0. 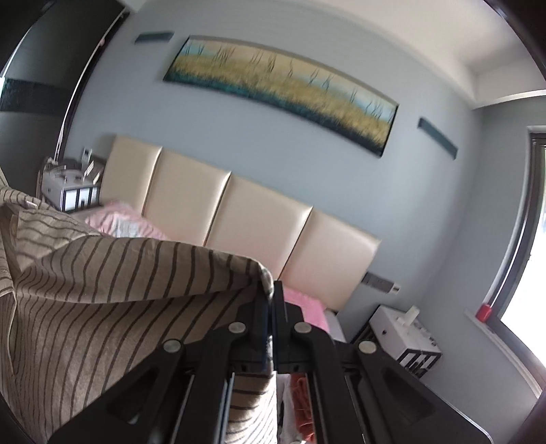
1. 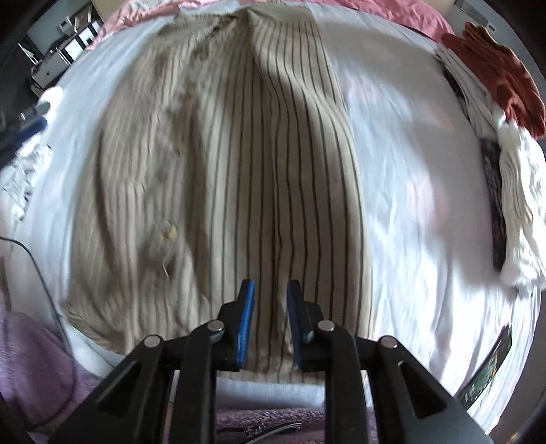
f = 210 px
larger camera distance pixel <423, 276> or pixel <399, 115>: Pixel <399, 115>.
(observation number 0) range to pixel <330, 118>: 104.1 centimetres.
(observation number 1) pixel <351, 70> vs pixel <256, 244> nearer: Pixel <256, 244>.
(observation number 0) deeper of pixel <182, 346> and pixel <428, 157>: Pixel <428, 157>.
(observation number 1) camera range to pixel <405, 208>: 18.8 centimetres.
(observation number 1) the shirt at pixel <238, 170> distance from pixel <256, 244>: 7.1 centimetres.
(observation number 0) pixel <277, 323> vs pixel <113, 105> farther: Pixel <113, 105>.
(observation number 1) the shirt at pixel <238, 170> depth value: 19.2 centimetres.
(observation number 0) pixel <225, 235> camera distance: 115.4 centimetres.
